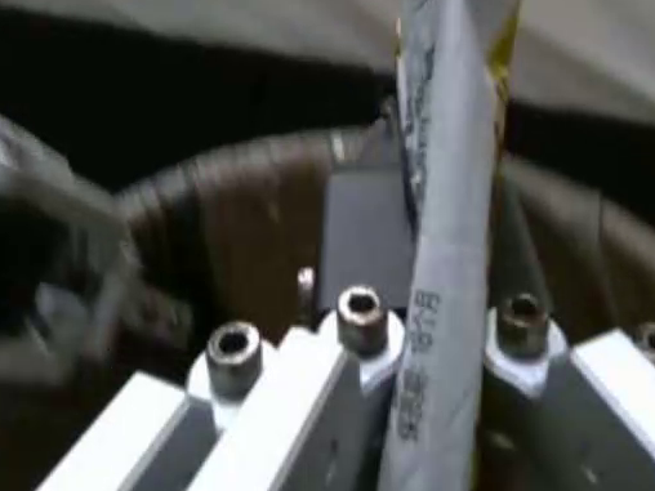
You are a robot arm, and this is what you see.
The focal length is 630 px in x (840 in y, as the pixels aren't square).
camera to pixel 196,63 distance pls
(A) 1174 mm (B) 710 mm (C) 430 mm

(C) 430 mm

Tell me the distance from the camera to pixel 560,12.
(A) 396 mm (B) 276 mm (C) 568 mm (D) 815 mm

(A) 396 mm

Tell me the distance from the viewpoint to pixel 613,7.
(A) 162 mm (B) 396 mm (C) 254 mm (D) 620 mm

(B) 396 mm

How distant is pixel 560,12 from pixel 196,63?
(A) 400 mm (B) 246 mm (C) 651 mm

(B) 246 mm

